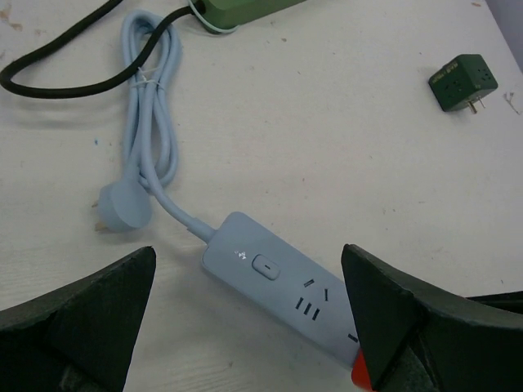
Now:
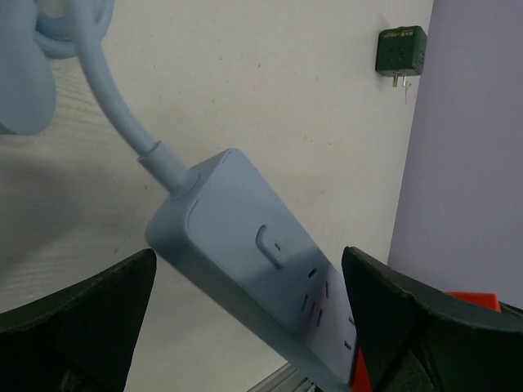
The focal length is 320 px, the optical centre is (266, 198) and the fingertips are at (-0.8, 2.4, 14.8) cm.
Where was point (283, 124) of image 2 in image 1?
[351, 210]
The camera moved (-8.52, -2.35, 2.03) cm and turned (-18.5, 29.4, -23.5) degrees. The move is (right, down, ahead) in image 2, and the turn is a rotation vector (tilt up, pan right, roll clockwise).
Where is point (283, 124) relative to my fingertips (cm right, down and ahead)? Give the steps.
In image 1: (351, 210)
Lens distortion: small
With the camera's turn undone = (351, 210) rotated by (18.5, -29.4, 23.5) degrees = (196, 104)
Parallax in x = 196 - 283 = -87 px
Pixels from centre = 196 - 266 = -70 px
Depth = (focal length * move right - pixels from centre * move ahead) / parallax = (320 * (-8.52) - (-70) * 2.03) / (-87) = (-2726.4 - (-142.1)) / (-87) = -2584.3 / (-87) = 29.7 cm
Right of the camera = (x - centre x) * depth / focal length = (283 - 266) * 29.7 / 320 = 1.6 cm
Down from the camera = (y - centre y) * depth / focal length = (124 - 198) * 29.7 / 320 = -6.9 cm
Offset = (right, down, depth) - fingertips = (1.6, -6.9, 29.7) - (-0.8, 2.4, 14.8) = (2.4, -9.3, 14.9) cm
Between the fingers? no
